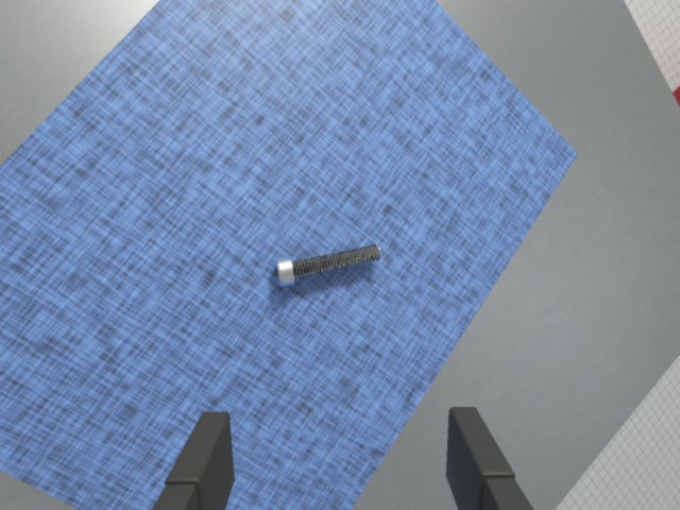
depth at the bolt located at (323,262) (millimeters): 265
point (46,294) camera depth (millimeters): 231
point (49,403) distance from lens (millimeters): 231
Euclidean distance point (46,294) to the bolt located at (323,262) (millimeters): 160
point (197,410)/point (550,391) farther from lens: point (550,391)
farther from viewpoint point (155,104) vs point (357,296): point (357,296)
